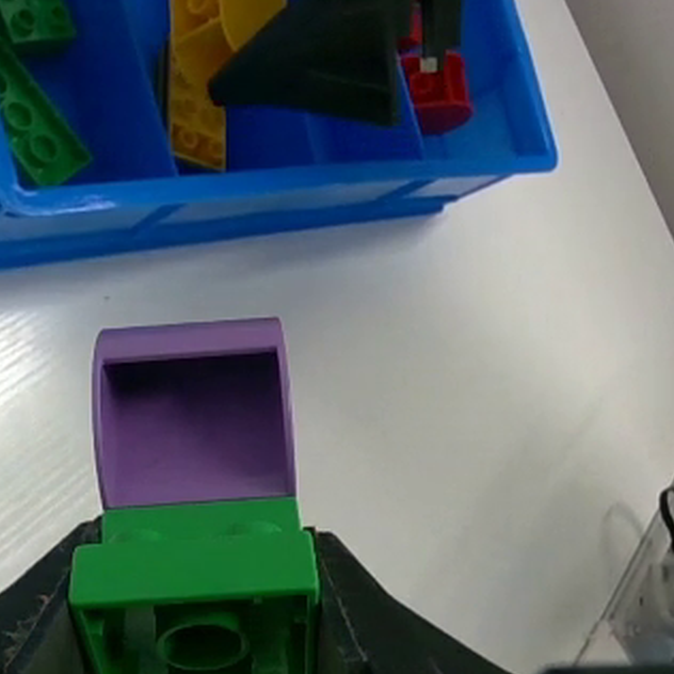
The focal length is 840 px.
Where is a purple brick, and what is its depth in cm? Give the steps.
Location: (188, 397)
Edge pixels: (95, 420), (289, 406)
Size in the image = sqrt((289 - 95)^2 + (420 - 406)^2) = 195 px
Actual size ≈ 3.3 cm
Distance = focal length * actual size / size in the image = 840 * 3.3 / 195 = 14.2 cm
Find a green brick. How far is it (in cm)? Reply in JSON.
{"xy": [193, 600], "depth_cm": 11.1}
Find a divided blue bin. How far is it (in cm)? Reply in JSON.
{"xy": [303, 169], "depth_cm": 35.1}
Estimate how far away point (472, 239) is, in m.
0.557
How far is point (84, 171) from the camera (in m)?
0.376
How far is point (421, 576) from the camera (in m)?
0.480
